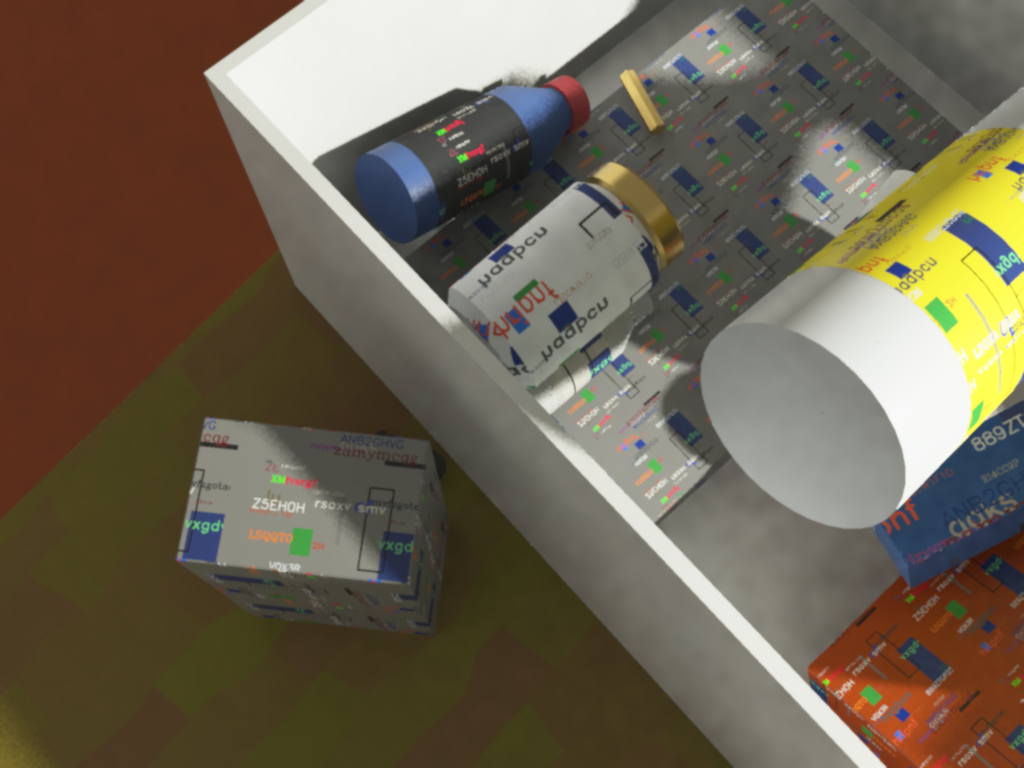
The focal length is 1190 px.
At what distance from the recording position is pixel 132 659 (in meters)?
0.640

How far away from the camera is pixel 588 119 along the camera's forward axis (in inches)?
26.16

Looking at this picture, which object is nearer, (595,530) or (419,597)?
(595,530)

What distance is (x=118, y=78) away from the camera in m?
1.805

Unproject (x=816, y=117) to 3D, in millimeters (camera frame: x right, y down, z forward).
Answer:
(174, -152, 680)

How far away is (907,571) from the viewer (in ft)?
1.846

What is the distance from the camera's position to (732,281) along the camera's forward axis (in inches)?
25.49

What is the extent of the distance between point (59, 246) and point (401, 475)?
4.480ft

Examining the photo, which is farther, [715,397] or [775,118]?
[775,118]

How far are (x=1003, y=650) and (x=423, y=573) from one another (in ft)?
0.897

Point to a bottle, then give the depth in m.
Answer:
(466,156), 0.601 m

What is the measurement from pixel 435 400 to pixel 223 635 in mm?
181

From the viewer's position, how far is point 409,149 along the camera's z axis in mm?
591

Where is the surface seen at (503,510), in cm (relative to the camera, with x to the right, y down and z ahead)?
(-0.5, 7.0, 65.7)

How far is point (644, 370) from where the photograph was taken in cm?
63.1

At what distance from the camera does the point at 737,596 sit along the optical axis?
0.647m

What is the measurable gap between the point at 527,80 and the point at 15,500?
1.153 meters

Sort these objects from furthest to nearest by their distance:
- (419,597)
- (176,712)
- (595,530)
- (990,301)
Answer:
(176,712), (419,597), (595,530), (990,301)
